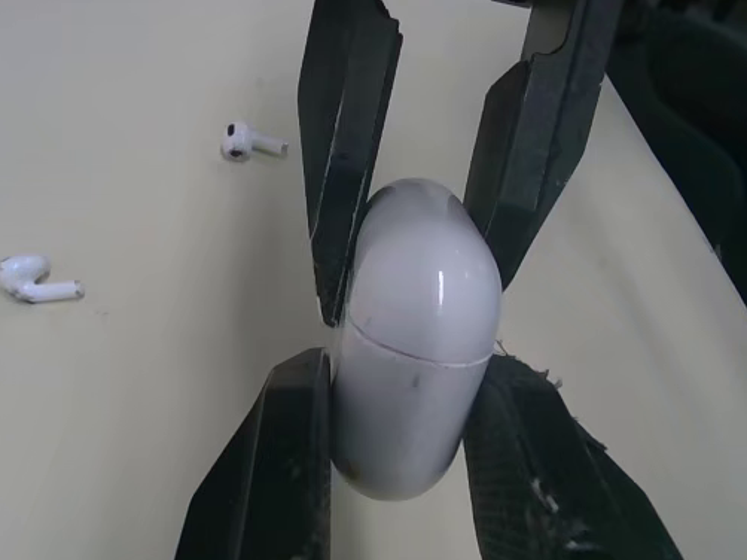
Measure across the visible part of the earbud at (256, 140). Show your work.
True size ≈ 2.6 cm
Opposite edges: (222, 140), (281, 140)
Apparent size = 281 - 222 = 59 px
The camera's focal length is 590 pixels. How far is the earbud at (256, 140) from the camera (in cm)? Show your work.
Depth = focal length · true size / apparent size = 590 · 2.6 / 59 = 26.0 cm
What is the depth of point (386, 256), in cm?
7.4
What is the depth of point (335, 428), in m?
0.082
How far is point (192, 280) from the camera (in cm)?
21.2
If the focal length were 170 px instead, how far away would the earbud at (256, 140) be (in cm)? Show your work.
Depth = focal length · true size / apparent size = 170 · 2.6 / 59 = 7.5 cm
